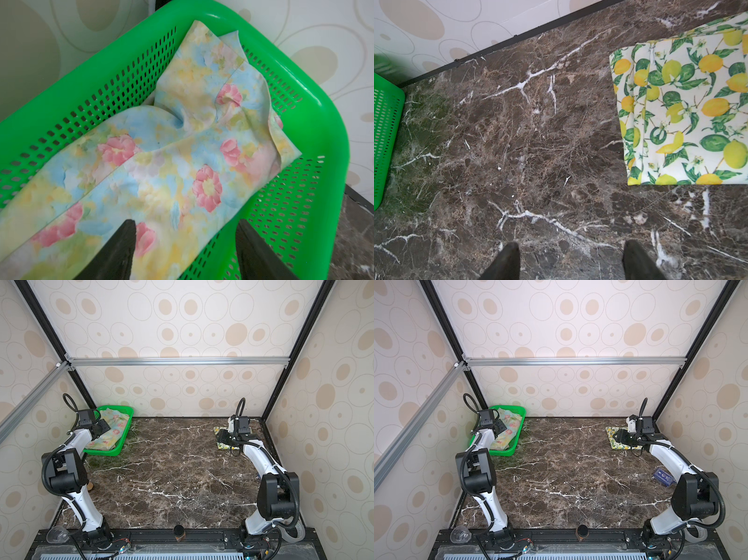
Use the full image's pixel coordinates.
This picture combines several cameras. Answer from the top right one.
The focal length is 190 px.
To reach the lemon skirt at (x=725, y=107), the hand has to go right.
Along the gripper's pointing direction, the lemon skirt at (x=725, y=107) lies ahead of the fingertips by 13.1 cm.
